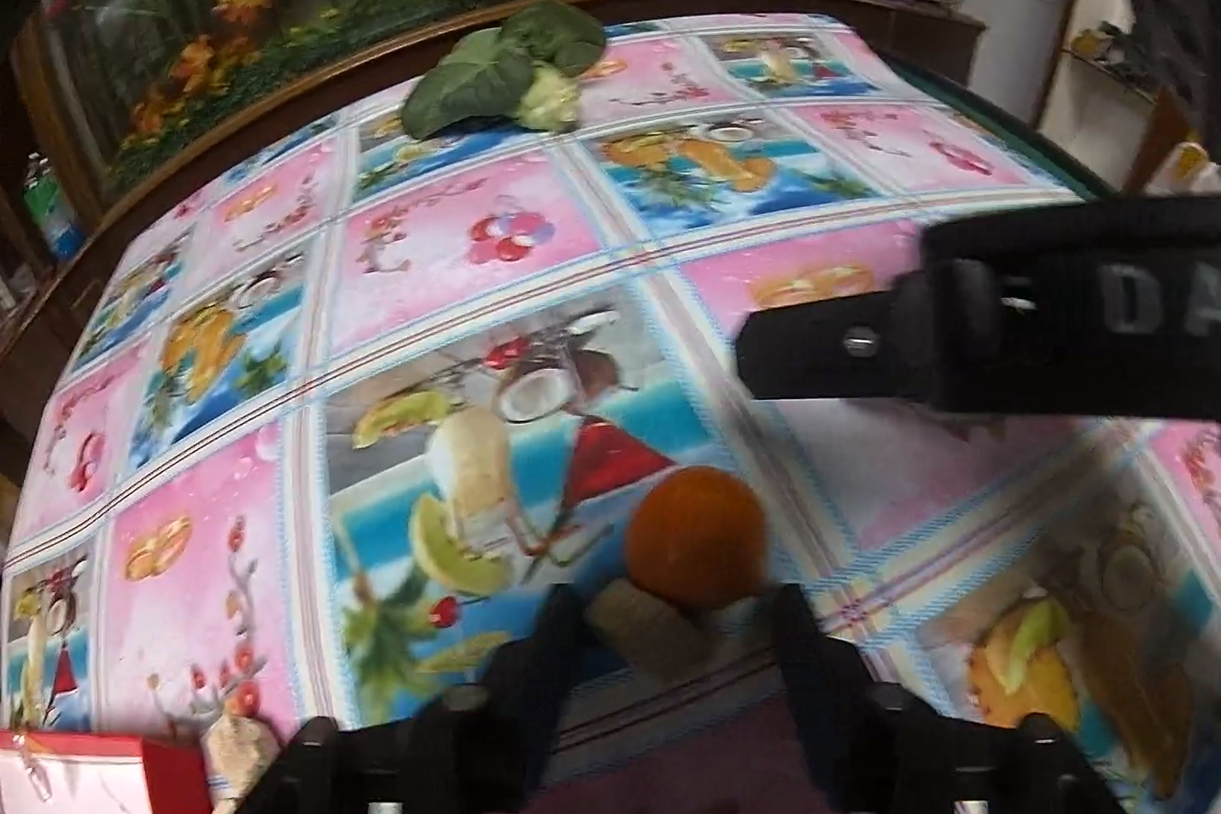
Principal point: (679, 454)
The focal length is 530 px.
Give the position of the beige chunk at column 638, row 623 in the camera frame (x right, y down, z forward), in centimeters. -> -0.8, 3.3, 10.4
